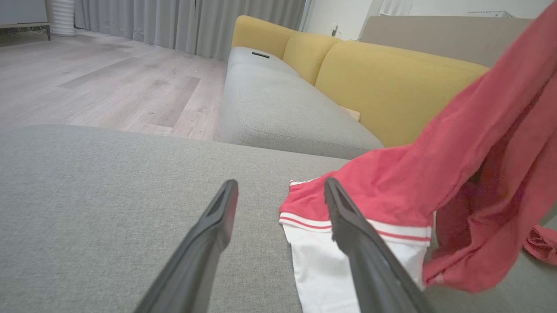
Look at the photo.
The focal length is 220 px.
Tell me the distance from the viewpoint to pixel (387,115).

It's roughly 88.4 cm from the lens.

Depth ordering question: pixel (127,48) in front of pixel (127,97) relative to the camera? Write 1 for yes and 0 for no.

0

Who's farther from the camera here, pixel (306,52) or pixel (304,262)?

Pixel (306,52) is deeper.

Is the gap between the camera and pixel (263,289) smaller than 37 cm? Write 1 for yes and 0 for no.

1

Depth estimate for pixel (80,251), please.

Estimated at 17.4 cm.

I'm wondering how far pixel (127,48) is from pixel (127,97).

Straight line: 168.1 cm.

